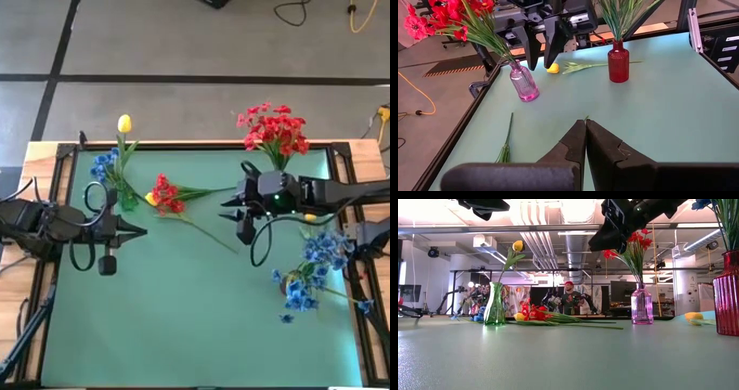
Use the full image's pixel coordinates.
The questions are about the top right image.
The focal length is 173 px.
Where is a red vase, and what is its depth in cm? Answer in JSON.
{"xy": [618, 62], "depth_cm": 47.5}
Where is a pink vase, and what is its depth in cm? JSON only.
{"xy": [524, 81], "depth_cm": 49.9}
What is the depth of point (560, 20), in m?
0.268
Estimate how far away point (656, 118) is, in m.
0.396
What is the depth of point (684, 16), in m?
0.577
